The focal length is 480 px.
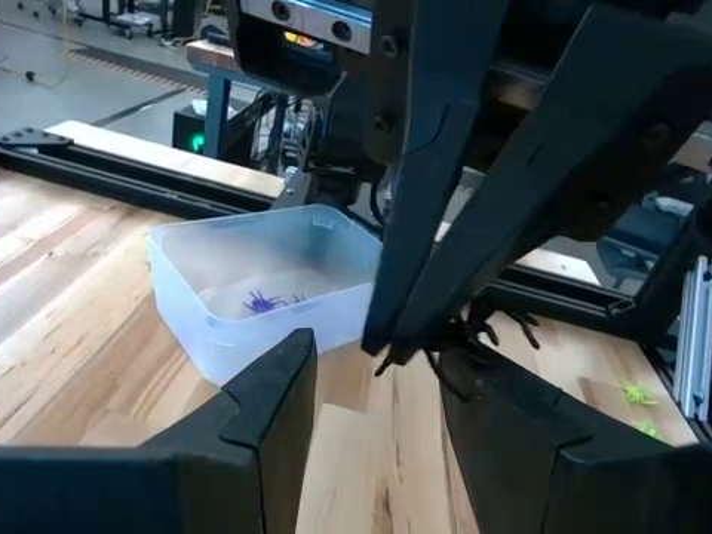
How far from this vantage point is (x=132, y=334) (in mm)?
356

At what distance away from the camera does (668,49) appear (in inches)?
3.58

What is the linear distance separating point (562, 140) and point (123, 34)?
6068mm

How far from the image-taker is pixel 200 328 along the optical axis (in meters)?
0.313

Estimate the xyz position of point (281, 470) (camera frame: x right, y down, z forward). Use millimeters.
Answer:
(-11, 29, 67)

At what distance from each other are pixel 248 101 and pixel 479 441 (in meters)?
2.211

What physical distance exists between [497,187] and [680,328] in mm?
482

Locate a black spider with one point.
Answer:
[472,315]

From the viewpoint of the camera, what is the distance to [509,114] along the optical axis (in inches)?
4.87

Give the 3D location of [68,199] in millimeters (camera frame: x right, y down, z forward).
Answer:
(-305, -72, 498)

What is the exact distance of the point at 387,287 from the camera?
0.286 ft

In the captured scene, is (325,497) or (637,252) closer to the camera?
(325,497)

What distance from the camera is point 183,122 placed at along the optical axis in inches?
79.90

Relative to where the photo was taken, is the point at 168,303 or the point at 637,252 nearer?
the point at 168,303

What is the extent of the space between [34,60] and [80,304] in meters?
4.524

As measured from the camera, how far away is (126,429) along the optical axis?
11.28 inches

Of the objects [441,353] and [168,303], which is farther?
[168,303]

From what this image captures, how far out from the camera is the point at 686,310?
470 millimetres
